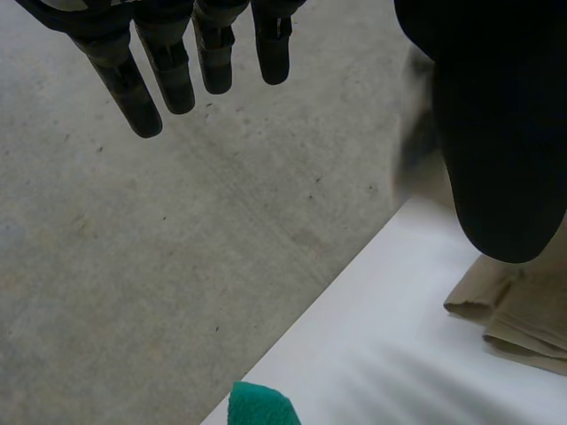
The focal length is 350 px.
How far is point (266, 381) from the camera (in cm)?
55.3
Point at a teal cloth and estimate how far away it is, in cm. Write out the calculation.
Pixel: (257, 408)
Edge pixels: (228, 403), (291, 403)
Size in the image = 291 - 228 = 63 px
Physical size ≈ 5.2 cm
Distance = focal length * physical size / size in the image = 350 * 5.2 / 63 = 28.9 cm
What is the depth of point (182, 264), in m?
0.647
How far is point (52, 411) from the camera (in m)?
0.581
